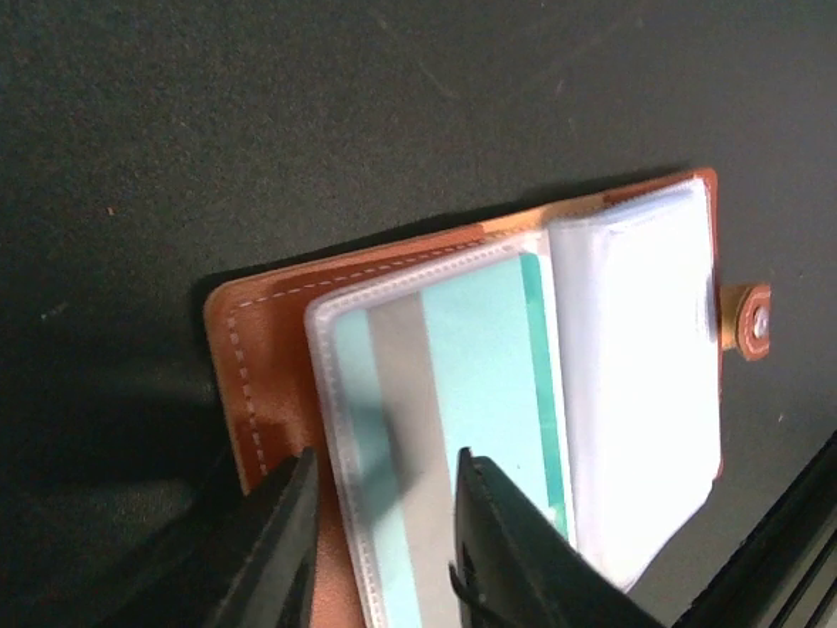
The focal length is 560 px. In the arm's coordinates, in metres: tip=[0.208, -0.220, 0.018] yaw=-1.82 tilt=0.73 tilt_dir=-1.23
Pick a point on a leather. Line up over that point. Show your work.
Leather: at (255, 314)
Spot straight below the gripper: (376, 478)
Error right in the image ≈ -0.020 m
Error up in the image ≈ 0.030 m
Image right, in the arm's axes = (cos(yaw), sin(yaw)) = (cos(-1.82), sin(-1.82)) = (-0.247, -0.969)
Image up, in the arm's axes = (-sin(yaw), cos(yaw)) = (0.969, -0.247)
Move = error right × image right + error up × image up = -0.020 × (-0.247, -0.969) + 0.030 × (0.969, -0.247) = (0.034, 0.012) m
Goal = tip + move = (0.208, -0.220) + (0.034, 0.012) = (0.242, -0.208) m
Length of the move = √(0.034² + 0.012²) = 0.036 m
Lined up before moving (within 0.02 m)? 0.036 ≥ 0.02, so no
